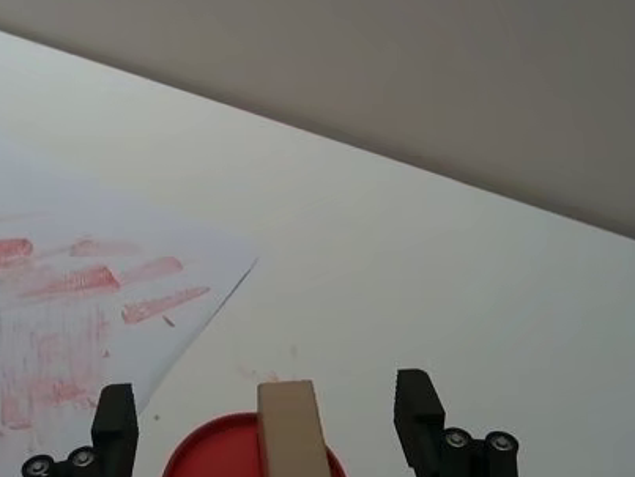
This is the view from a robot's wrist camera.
Say whether the surface at (498, 332) is located less than 20 centimetres from the camera that shot this. Return a boolean.
False
What's the depth of the surface at (623, 66) in this frame?
34.1 centimetres.
In this picture, how far from the camera is the surface at (137, 197)?
32.6 centimetres.
Is the surface at (180, 2) less than 27 centimetres from the camera? Return a boolean.
False
Is the surface at (161, 88) at less than 20 centimetres from the camera? Return a boolean.
False
Which lies at a shorter distance from the camera: the surface at (189, 60) or the surface at (87, 375)?
The surface at (87, 375).
what's the real distance the surface at (189, 60) to the surface at (161, 88)
2.8 centimetres.
